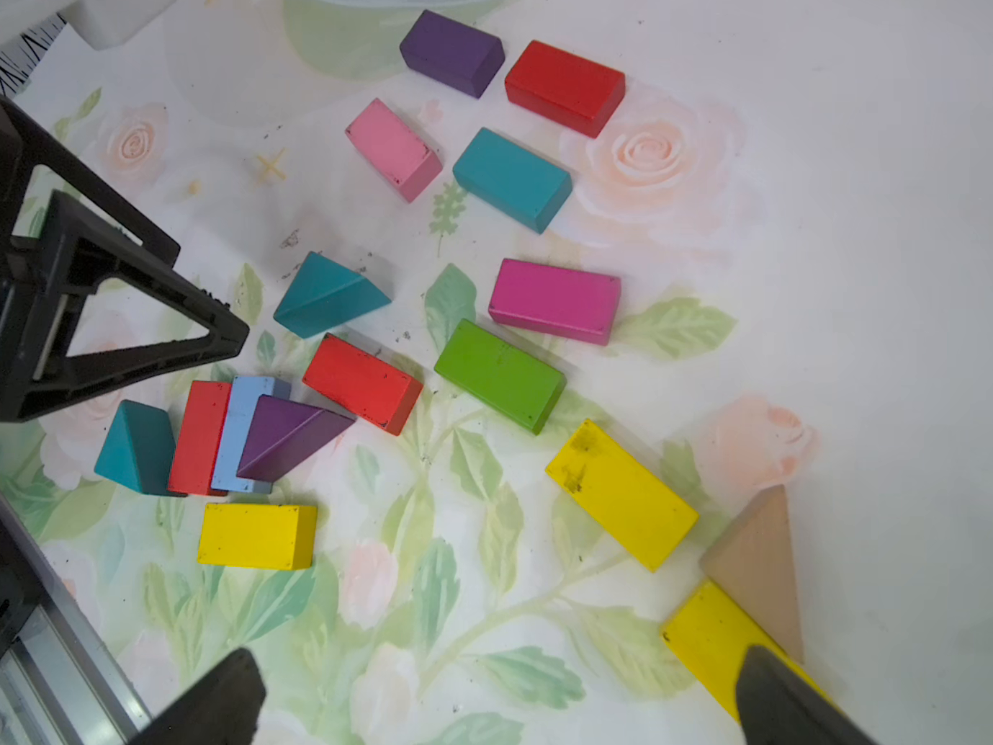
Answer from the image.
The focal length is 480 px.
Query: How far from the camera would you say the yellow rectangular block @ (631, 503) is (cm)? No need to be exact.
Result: 20cm.
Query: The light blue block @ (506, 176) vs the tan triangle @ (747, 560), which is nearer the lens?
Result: The tan triangle.
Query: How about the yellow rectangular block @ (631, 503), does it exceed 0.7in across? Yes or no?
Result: Yes.
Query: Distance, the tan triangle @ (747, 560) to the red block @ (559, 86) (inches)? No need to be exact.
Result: 9in.
